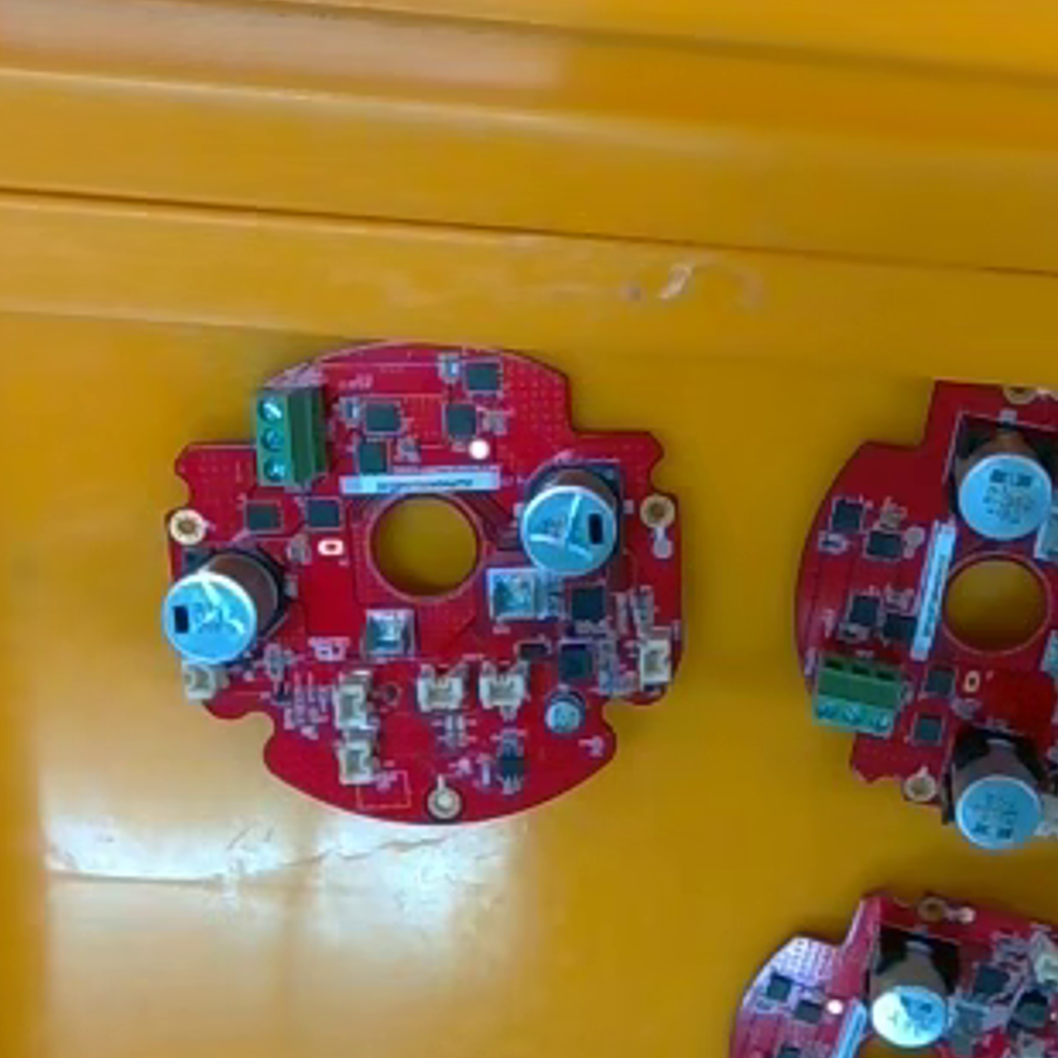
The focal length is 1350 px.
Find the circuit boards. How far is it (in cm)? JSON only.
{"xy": [426, 576], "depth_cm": 24.9}
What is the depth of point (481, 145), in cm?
16.2
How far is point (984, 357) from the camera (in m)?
0.175
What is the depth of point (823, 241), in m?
0.168
